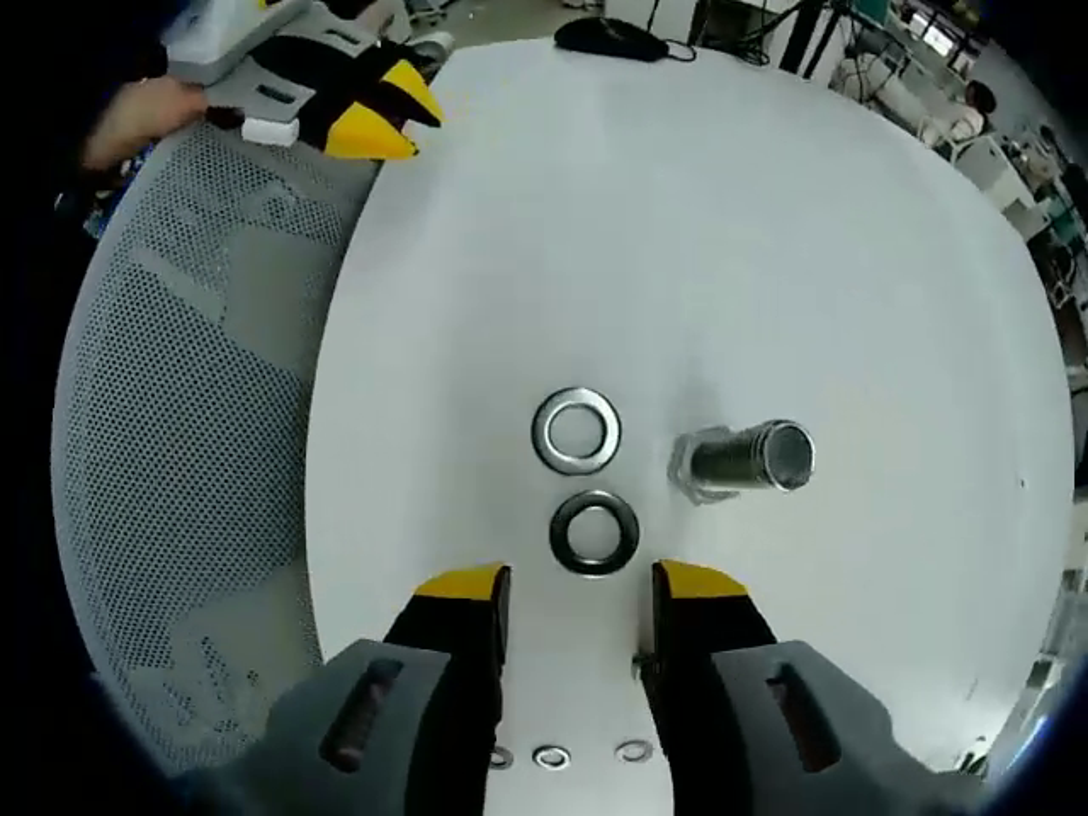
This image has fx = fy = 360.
**Question:** Determine the physical width of the washer at 572,398.
Options: 3.5cm | 1.5cm | 5.5cm | 2.3cm
**Answer:** 3.5cm

**Question:** Estimate the distance from the camera to the washer at 572,398.
Options: 3.1cm | 14.9cm | 8.8cm | 5.2cm
**Answer:** 14.9cm

